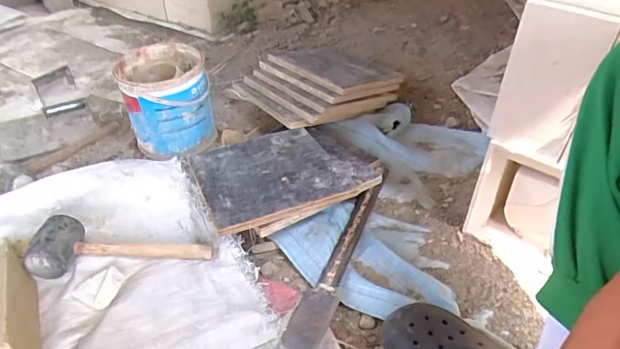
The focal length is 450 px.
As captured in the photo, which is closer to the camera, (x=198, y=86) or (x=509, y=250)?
(x=509, y=250)

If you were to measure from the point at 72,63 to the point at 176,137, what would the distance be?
0.538 meters

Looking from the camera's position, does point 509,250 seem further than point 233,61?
No

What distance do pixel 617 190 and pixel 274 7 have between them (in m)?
1.210

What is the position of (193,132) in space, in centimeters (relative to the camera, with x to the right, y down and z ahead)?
(-24.1, -8.7, 92.4)

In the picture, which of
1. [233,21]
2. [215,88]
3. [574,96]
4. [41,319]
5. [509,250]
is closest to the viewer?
[574,96]

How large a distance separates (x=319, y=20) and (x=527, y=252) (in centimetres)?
101.8

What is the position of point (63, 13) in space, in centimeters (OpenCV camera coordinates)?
(-77.2, -50.5, 139.8)

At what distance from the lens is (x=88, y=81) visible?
3.812ft

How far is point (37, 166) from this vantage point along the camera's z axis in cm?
89.1

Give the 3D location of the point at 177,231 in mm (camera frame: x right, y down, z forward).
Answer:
(-238, 102, 803)

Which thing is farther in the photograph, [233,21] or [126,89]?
[233,21]

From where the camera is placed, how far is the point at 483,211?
0.737 meters

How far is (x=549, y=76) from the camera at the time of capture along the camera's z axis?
55.4 cm

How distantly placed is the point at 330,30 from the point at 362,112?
535 millimetres

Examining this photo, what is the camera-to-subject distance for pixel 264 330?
0.641m

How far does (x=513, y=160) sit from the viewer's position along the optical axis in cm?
66.4

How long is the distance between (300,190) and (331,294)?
6.88 inches

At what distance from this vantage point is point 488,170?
682 mm

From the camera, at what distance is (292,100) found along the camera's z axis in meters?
0.957

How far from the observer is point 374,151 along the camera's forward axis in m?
0.914

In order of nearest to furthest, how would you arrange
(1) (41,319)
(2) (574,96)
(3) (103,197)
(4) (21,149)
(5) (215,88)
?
(2) (574,96) < (1) (41,319) < (3) (103,197) < (4) (21,149) < (5) (215,88)

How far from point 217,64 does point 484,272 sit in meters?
0.838
